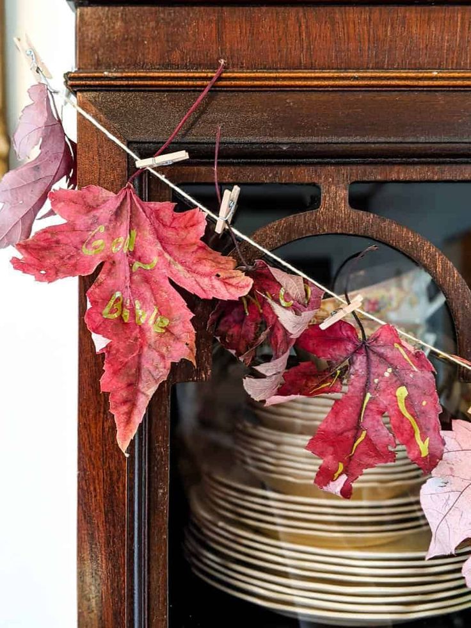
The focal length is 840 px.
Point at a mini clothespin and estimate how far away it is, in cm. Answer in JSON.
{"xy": [163, 159], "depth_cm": 38.4}
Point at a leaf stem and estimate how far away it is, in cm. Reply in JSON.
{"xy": [184, 118], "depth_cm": 39.7}
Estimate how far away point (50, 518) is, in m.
0.588
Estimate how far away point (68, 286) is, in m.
0.581
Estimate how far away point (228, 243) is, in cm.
42.7
